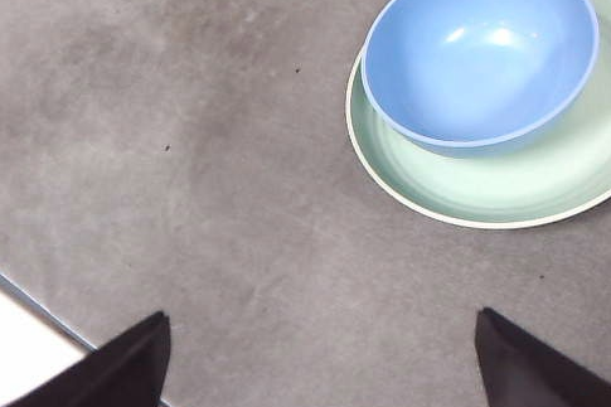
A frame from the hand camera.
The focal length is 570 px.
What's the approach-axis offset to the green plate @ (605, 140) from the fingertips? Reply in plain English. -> The axial distance from the jaws to the green plate @ (605, 140) is 22.8 centimetres.
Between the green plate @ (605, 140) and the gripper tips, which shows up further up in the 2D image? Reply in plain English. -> The green plate @ (605, 140) is further up in the 2D image.
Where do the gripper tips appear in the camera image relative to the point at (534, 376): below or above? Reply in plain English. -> In the camera image, the gripper tips are above the point at (534, 376).
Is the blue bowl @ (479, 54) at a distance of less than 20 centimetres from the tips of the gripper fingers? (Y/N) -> N
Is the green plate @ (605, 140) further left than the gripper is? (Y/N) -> N
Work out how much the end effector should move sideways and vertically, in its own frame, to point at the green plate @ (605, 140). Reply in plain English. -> In gripper coordinates, pointing the fingers straight at the green plate @ (605, 140) calls for a shift of 17.0 centimetres right and 2.3 centimetres down.
